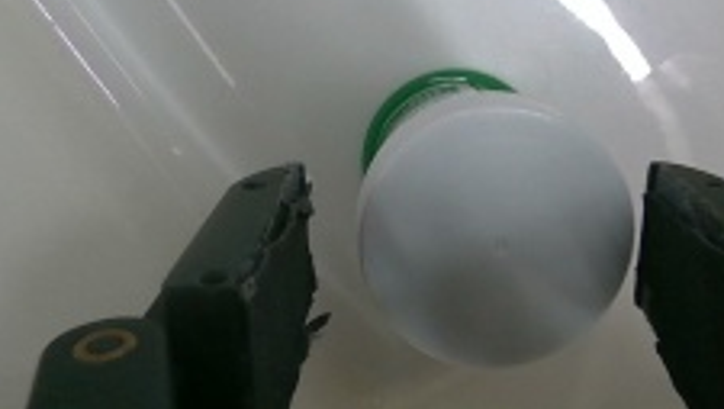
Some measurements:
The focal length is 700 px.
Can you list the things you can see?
Two dark gripper fingers, a round white and green object, a shiny pale surface
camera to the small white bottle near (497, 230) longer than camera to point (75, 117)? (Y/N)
N
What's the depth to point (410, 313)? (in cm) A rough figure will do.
9
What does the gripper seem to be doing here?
Grasping or releasing a round object
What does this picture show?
Two worn, dark gripper fingers are positioned on either side of a round white object with a green part behind it, against a glossy pale surface.
